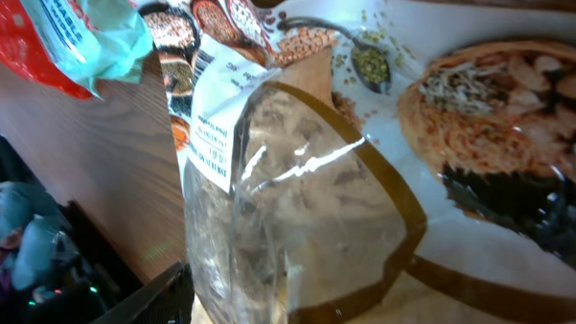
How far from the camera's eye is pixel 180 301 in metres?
0.085

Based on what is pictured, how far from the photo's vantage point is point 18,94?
1.392 ft

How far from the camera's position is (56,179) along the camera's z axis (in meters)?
0.428

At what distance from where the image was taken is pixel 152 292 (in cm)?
7.1

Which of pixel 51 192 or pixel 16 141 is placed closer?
pixel 51 192

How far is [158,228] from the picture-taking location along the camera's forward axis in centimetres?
25.2

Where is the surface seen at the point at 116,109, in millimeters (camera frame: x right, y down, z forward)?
(-131, -40, 235)

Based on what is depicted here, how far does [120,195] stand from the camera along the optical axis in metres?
0.284

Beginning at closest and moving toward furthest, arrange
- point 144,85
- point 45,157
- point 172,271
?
point 172,271 → point 144,85 → point 45,157

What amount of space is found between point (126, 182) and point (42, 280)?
5.97 inches

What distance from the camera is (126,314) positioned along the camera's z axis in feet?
0.202

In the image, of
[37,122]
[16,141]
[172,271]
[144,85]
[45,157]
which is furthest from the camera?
[16,141]

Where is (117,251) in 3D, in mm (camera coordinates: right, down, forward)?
(-192, 101, 345)

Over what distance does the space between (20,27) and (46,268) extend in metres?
0.258

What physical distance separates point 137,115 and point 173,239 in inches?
3.82

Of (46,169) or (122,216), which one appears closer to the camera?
(122,216)

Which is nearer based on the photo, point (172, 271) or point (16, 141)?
point (172, 271)

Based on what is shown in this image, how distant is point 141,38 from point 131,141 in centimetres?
11.2

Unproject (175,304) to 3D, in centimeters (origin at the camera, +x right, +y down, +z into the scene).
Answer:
(-3.0, 3.8, 8.2)

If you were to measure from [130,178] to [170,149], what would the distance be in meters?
0.082

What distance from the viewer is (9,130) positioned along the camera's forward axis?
1.815 feet

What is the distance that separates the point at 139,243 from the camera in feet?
0.955

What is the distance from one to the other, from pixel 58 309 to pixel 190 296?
0.288m
